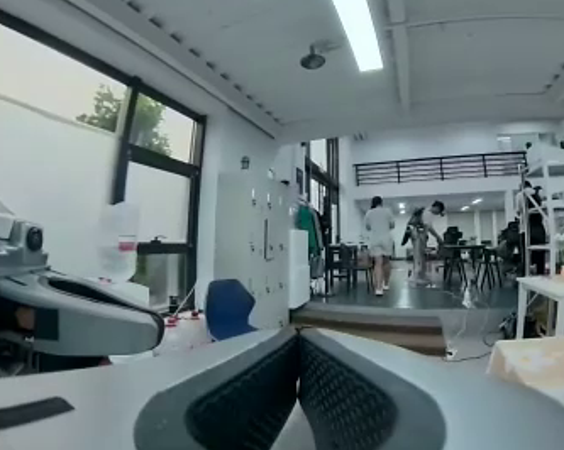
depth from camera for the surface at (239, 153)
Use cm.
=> 297.6
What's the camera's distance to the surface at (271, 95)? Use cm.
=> 281.7
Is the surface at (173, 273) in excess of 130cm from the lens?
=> yes
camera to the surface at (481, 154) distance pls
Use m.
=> 3.672
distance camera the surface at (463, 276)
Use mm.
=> 3621
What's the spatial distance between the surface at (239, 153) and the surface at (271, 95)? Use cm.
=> 79.8
